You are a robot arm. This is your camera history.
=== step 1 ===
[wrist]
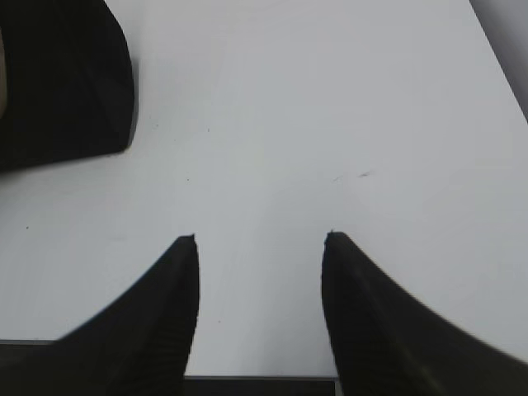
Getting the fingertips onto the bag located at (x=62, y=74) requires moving 0.17 metres left, 0.01 metres up and 0.27 metres forward.
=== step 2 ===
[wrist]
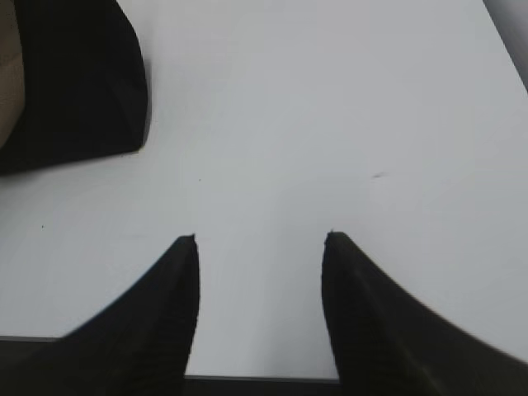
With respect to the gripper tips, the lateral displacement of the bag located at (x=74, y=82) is 0.16 metres left.
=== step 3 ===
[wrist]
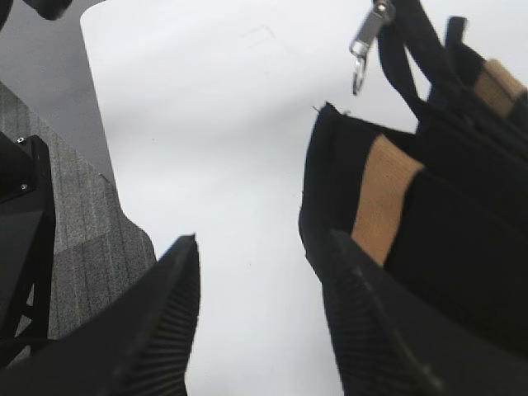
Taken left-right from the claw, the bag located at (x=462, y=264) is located 0.10 metres right.
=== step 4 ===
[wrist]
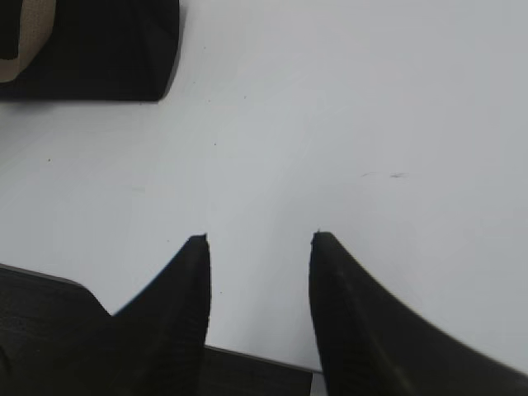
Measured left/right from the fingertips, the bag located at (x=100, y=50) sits 0.14 metres left.
